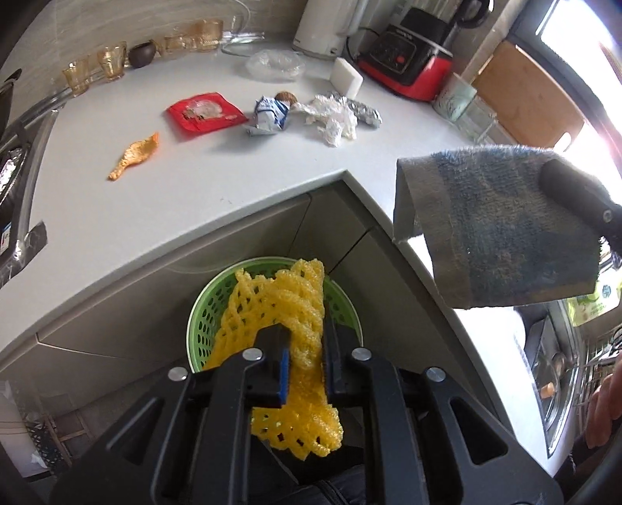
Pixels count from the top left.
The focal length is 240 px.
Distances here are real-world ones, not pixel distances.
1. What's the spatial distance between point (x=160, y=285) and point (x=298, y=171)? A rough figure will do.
Approx. 22 centimetres.
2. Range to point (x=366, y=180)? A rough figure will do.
Approx. 29 centimetres.
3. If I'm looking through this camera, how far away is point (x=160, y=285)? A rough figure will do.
Approx. 26 centimetres.
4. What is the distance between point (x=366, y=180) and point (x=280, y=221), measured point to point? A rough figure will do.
Approx. 13 centimetres.
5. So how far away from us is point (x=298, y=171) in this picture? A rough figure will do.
Approx. 27 centimetres.
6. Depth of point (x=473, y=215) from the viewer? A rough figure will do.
Approx. 8 centimetres.
